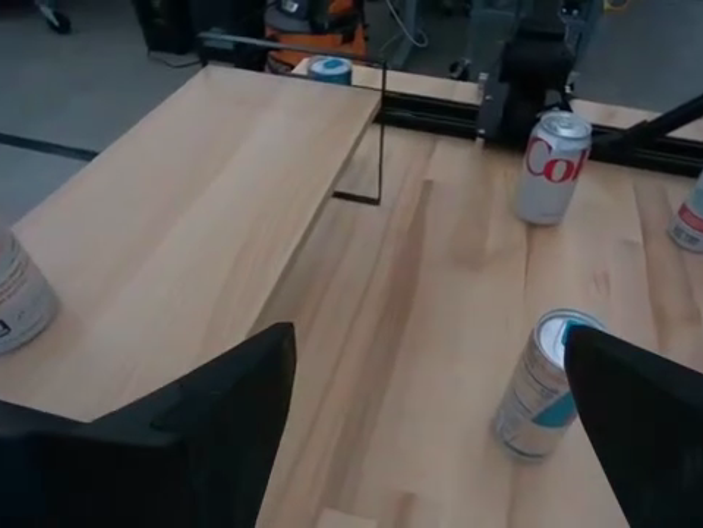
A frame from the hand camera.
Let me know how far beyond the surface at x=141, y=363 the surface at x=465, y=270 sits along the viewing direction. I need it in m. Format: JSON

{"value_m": 0.241}

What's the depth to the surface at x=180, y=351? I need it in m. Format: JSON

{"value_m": 0.276}

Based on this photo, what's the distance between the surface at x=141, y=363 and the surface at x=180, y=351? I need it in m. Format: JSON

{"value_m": 0.021}

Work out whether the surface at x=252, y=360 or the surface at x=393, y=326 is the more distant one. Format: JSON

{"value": "surface at x=393, y=326"}

